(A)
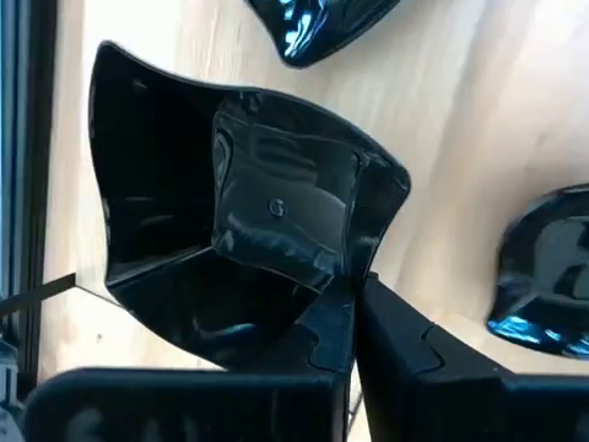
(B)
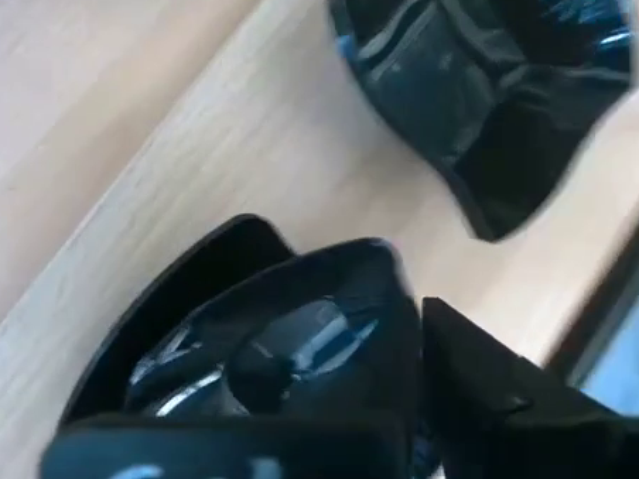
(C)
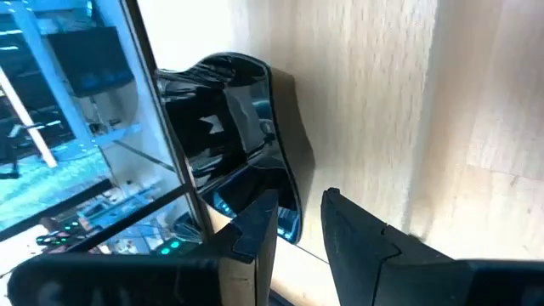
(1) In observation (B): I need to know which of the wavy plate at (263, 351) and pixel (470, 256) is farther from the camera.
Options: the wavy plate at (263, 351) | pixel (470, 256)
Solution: pixel (470, 256)
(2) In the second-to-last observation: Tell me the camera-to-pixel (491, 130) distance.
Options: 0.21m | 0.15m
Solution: 0.15m
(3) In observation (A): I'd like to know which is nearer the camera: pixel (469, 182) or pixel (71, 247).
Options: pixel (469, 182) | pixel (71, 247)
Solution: pixel (469, 182)
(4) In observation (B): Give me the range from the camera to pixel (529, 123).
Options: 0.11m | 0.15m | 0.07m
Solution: 0.15m
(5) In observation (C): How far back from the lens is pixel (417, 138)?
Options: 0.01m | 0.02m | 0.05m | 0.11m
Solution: 0.11m
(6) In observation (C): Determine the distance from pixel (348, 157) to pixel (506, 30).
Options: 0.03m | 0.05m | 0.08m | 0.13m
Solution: 0.08m
